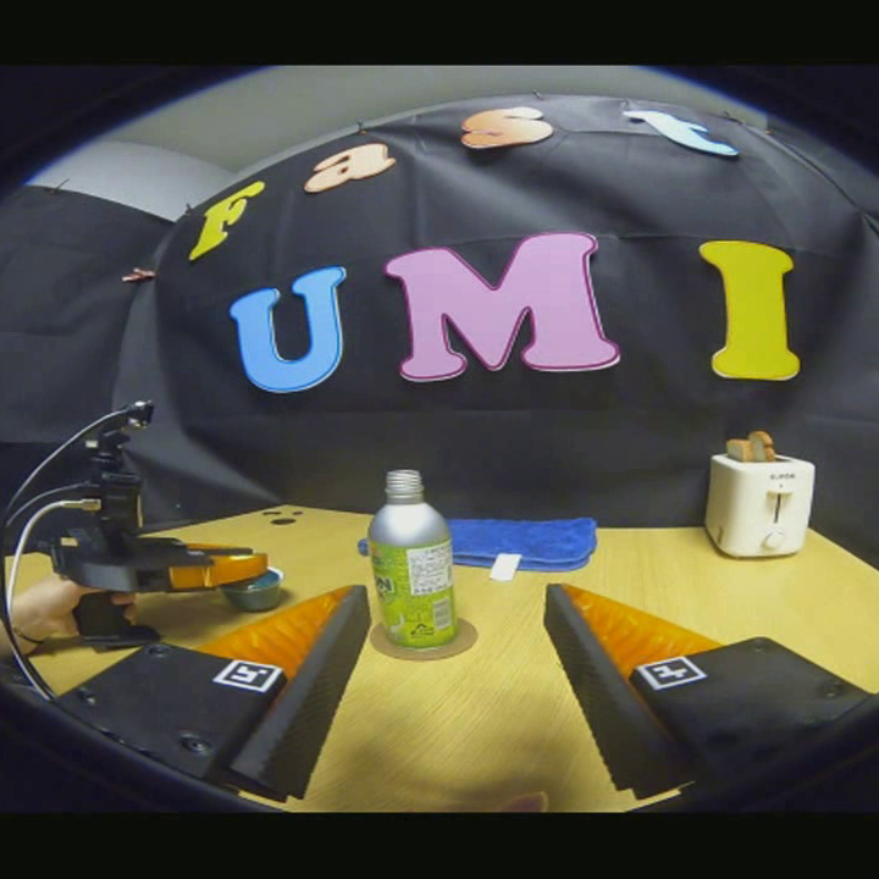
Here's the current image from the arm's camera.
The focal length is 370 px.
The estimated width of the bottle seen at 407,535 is 6.3 centimeters.
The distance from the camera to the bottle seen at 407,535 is 27.0 centimeters.
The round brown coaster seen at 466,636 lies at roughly 31.5 centimeters from the camera.
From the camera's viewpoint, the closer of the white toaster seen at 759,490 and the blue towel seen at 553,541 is the white toaster.
